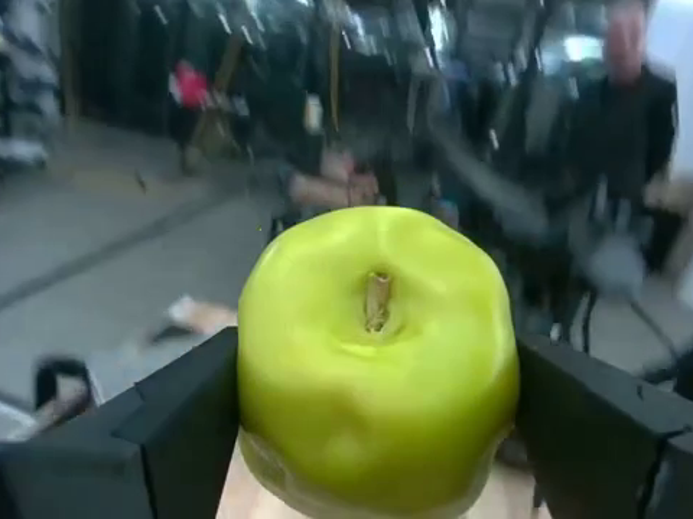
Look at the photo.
Q: What distance is the apple at x=373, y=366 from the camera at (meters)?
A: 0.1 m.
Q: Judging from the image, how far is point x=163, y=94 from the apple at x=373, y=366?
1: 5.2 m
2: 2.4 m
A: 1
Q: How big is the depth gap between point x=163, y=94 and point x=673, y=404?
1: 4.6 m
2: 7.8 m
A: 1
Q: From the camera, how far is point x=267, y=114?
1: 9.9 m
2: 4.5 m
A: 2
Q: Which is closest to the camera between point x=624, y=387 and point x=181, y=264?
1: point x=181, y=264
2: point x=624, y=387
A: 2
Q: depth from camera for point x=84, y=245
1: 2.9 m
2: 0.6 m
3: 6.2 m
4: 1.4 m
A: 1
Q: Calculate the distance from point x=181, y=264 to point x=624, y=387.
1: 3.1 m
2: 1.8 m
A: 1
